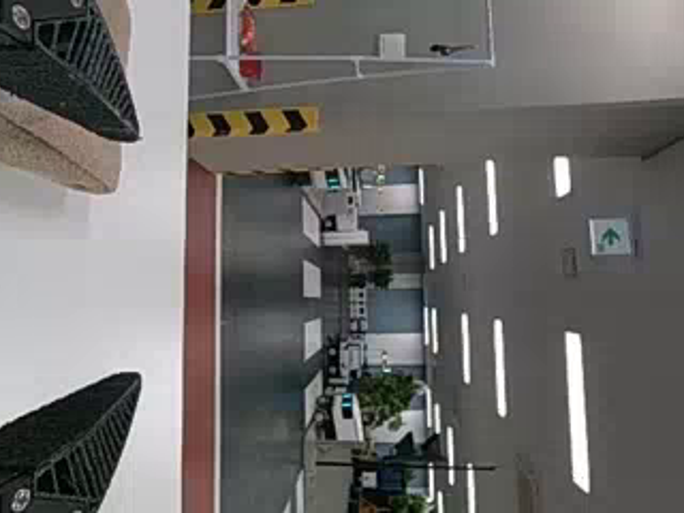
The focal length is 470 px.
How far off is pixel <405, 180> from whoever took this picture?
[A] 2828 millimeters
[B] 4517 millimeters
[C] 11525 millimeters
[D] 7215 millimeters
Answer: [C] 11525 millimeters
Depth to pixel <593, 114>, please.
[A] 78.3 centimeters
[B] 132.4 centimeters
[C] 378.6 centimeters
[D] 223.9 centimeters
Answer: [D] 223.9 centimeters
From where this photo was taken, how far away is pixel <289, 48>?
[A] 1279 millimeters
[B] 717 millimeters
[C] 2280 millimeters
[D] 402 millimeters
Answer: [C] 2280 millimeters
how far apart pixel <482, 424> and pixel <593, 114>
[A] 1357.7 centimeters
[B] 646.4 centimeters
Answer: [B] 646.4 centimeters
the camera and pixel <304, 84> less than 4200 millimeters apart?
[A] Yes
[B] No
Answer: [A] Yes
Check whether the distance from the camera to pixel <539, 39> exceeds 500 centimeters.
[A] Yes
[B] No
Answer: [B] No
